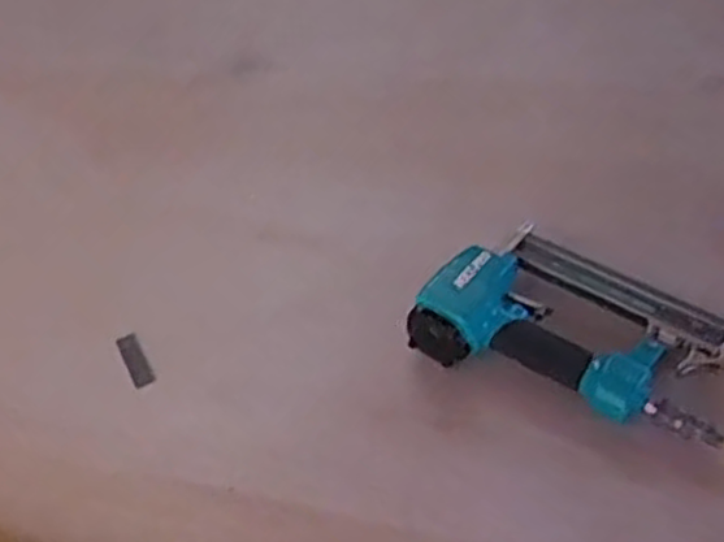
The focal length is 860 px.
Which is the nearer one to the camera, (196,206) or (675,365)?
(675,365)

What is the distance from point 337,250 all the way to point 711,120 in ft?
1.497

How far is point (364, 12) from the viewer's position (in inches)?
49.25

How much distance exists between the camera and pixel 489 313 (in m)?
0.764

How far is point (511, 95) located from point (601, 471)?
578mm

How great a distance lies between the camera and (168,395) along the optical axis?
77.9 cm

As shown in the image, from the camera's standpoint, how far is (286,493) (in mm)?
708

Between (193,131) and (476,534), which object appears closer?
(476,534)

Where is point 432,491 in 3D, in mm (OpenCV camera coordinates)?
(53, 173, 702)

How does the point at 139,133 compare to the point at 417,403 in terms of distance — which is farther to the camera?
the point at 139,133

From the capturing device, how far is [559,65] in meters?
1.173

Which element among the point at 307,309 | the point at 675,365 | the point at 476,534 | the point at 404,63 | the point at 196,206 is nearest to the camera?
the point at 476,534

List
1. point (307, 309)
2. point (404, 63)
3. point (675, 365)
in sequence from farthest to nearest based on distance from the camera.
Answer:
point (404, 63) → point (307, 309) → point (675, 365)

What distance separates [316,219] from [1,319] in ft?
1.144

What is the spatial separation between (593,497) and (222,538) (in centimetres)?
28.4

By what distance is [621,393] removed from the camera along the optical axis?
2.334 ft

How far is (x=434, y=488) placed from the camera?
0.704 m

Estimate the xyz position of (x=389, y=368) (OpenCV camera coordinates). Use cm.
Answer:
(2.3, 8.6, 78.4)

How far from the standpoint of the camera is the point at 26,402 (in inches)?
31.20

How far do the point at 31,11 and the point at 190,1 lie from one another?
338 mm

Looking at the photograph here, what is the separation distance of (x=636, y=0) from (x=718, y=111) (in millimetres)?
287

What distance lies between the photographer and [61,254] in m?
0.913

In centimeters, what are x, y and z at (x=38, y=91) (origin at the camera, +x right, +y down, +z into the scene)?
(-45.2, -25.0, 115.3)
